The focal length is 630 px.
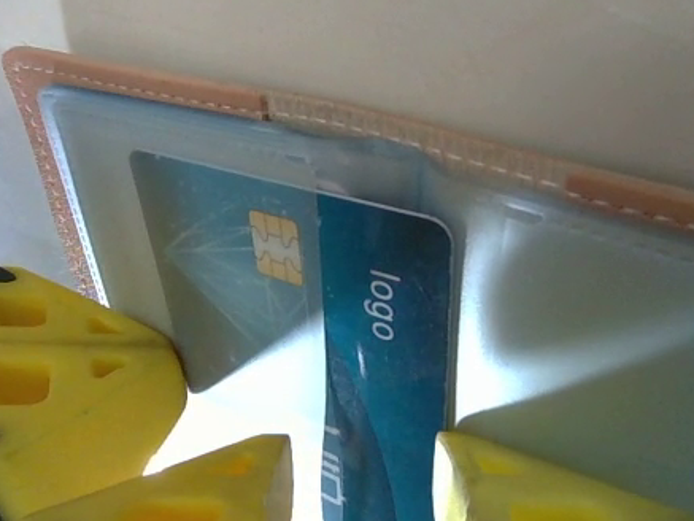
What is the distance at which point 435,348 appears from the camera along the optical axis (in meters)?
0.085

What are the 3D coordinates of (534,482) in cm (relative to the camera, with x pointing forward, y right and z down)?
(7.4, 2.2, 2.6)

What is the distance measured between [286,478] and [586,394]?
0.140ft

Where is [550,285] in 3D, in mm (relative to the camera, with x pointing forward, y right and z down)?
(73, 24, 3)

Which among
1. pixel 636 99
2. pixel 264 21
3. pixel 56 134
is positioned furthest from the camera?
pixel 56 134

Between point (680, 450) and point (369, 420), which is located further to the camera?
point (369, 420)

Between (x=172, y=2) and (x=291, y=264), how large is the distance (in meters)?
0.044

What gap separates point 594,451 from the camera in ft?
0.264

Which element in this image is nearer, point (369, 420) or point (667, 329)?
point (667, 329)

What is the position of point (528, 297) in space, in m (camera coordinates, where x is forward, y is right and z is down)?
(0.075, 0.022, 0.004)

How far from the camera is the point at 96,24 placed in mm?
105

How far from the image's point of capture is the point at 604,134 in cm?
6.6

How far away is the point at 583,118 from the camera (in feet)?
0.217

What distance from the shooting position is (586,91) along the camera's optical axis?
0.213 ft

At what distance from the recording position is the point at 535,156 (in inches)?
2.79

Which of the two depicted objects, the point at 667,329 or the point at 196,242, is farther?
the point at 196,242

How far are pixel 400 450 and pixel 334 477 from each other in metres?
0.018

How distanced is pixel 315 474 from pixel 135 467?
32mm

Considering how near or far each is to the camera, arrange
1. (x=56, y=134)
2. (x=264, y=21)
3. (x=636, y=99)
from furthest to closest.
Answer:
(x=56, y=134) > (x=264, y=21) > (x=636, y=99)

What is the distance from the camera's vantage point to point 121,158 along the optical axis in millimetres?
101

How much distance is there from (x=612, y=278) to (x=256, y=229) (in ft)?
0.157

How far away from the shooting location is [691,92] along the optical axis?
0.194 feet

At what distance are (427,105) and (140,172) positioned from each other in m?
0.049
